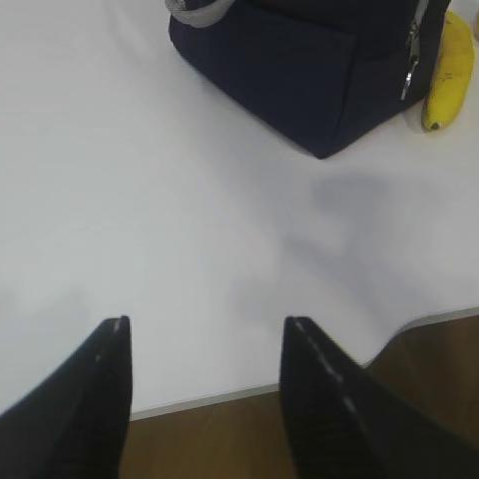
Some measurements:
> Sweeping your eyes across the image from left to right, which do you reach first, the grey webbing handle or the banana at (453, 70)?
The grey webbing handle.
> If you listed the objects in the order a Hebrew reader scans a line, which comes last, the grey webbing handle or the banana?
The grey webbing handle.
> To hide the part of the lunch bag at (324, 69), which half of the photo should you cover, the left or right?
Right.
